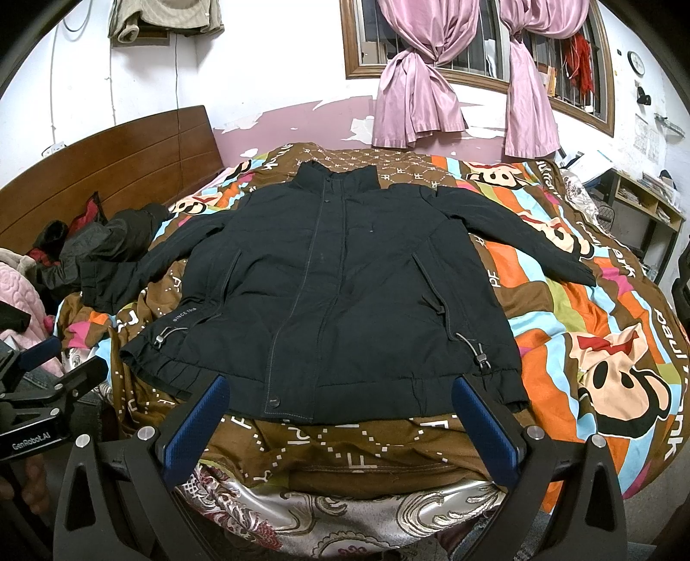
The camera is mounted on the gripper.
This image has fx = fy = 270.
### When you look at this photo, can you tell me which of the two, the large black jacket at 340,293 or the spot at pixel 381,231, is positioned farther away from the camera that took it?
spot at pixel 381,231

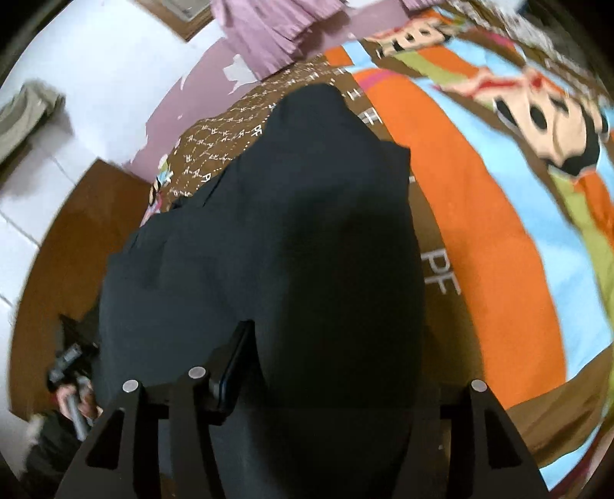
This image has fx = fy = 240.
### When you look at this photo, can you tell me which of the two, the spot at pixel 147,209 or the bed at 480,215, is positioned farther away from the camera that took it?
spot at pixel 147,209

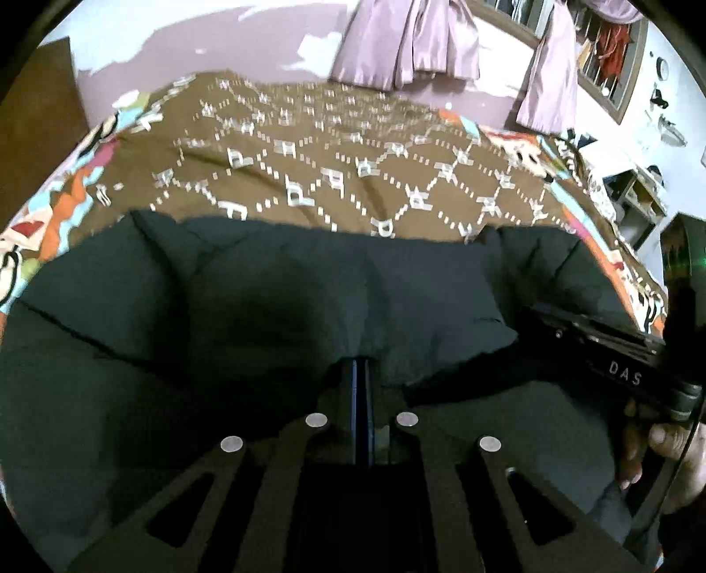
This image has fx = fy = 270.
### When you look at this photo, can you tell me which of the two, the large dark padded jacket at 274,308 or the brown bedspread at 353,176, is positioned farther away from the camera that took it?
brown bedspread

